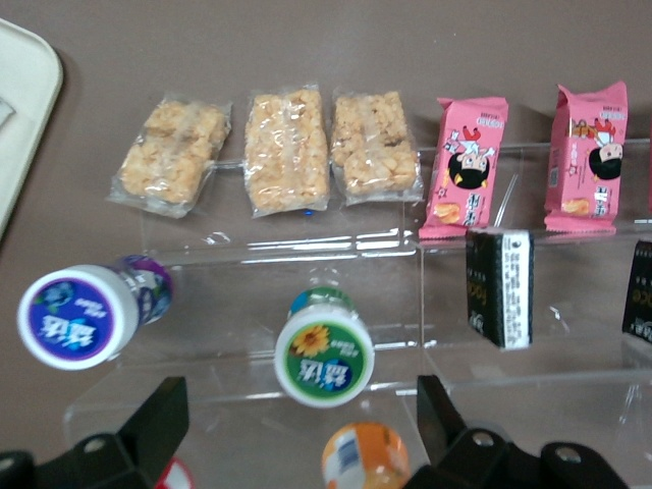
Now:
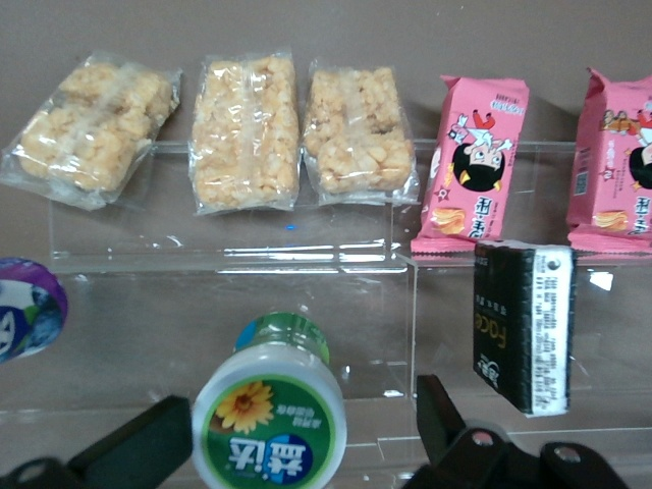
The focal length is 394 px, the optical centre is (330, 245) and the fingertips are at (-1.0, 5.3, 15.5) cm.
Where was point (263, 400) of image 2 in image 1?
[322, 337]
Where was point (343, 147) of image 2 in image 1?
[363, 159]
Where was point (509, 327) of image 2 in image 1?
[488, 289]
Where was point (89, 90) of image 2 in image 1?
[166, 125]
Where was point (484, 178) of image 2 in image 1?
[473, 179]
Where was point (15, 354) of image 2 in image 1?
[147, 320]
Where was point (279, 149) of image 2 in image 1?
[314, 164]
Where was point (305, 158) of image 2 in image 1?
[333, 168]
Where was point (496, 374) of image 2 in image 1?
[482, 323]
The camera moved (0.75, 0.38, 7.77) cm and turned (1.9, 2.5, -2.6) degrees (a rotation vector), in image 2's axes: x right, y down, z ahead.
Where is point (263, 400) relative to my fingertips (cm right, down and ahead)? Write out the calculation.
Match in image 1: (322, 337)
Lens distortion: small
With the camera's turn undone = (322, 337) rotated by (-1.9, -2.5, 2.6) degrees = (300, 350)
Parallax in y = 350 - 400 = -50 px
Pixels from centre = 350 - 245 = 105 px
Depth = (focal length × move down - pixels from centre × move ahead) / parallax = (394 × 0.38 - 105 × 7.77) / (-50) = (149.72 - 815.85) / (-50) = -666.13 / (-50) = 13.3 cm
Right of the camera = (x - centre x) × depth / focal length = (263 - 330) × 13.3 / 394 = -2.3 cm
Down from the camera = (y - centre y) × depth / focal length = (400 - 245) × 13.3 / 394 = 5.2 cm
From the fingertips = (right, down, depth) - fingertips = (-2.3, 5.2, 13.3) - (-1.0, 5.3, 15.5) = (-1.3, -0.1, -2.2) cm
Is that point where the fingertips would close? yes
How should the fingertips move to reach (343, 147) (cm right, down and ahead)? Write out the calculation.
Match in image 1: (363, 159)
Lens distortion: small
With the camera's turn undone = (363, 159) rotated by (-1.9, -2.5, 2.6) degrees = (349, 174)
Parallax in y = 174 - 147 = 27 px
Pixels from centre = 174 - 245 = -71 px
Depth = (focal length × move down - pixels from centre × move ahead) / parallax = (394 × 0.38 - (-71) × 7.77) / 27 = (149.72 - (-551.67)) / 27 = 701.39 / 27 = 26.0 cm
Right of the camera = (x - centre x) × depth / focal length = (343 - 330) × 26.0 / 394 = 0.9 cm
Down from the camera = (y - centre y) × depth / focal length = (147 - 245) × 26.0 / 394 = -6.5 cm
From the fingertips = (right, down, depth) - fingertips = (0.9, -6.5, 26.0) - (-1.0, 5.3, 15.5) = (1.9, -11.8, 10.5) cm
Is that point where the fingertips would close? no
